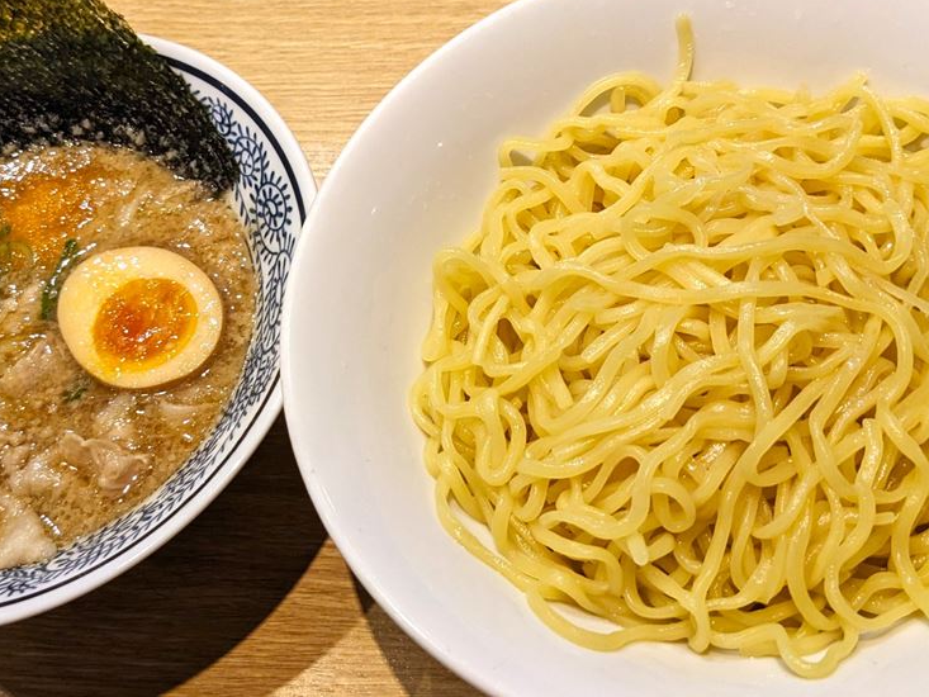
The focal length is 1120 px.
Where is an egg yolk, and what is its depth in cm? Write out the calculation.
Position in the image: (143, 321)
Edge pixels: (95, 341), (194, 300)
Size in the image = √((194 − 95)² + (341 − 300)²) = 107 px
Real size ≈ 3.6 cm
Depth = focal length × real size ÷ size in the image = 1120 × 3.6 ÷ 107 = 37.7 cm
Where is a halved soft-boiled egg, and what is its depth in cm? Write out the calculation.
Position in the image: (140, 316)
Edge pixels: (57, 308), (222, 323)
Size in the image = √((222 − 57)² + (323 − 308)²) = 166 px
Real size ≈ 5.5 cm
Depth = focal length × real size ÷ size in the image = 1120 × 5.5 ÷ 166 = 37.1 cm
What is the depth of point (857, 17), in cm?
30.5
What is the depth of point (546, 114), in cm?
32.5
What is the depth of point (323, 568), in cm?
33.4
